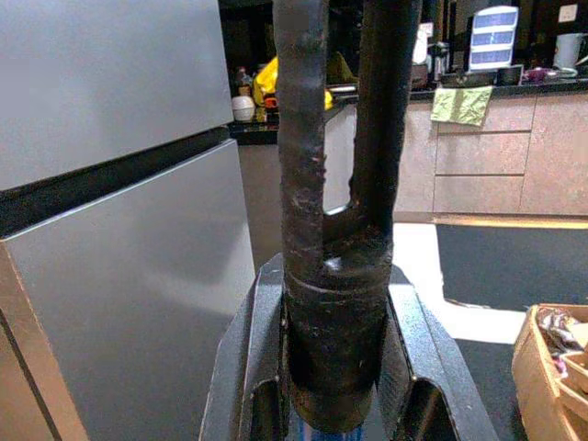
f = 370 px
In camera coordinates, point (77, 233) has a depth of 45 centimetres.
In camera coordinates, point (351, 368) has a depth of 8 centimetres.
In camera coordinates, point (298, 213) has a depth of 6 centimetres.
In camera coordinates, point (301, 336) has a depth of 8 centimetres.
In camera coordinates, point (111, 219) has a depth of 51 centimetres.
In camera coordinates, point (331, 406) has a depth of 8 centimetres.
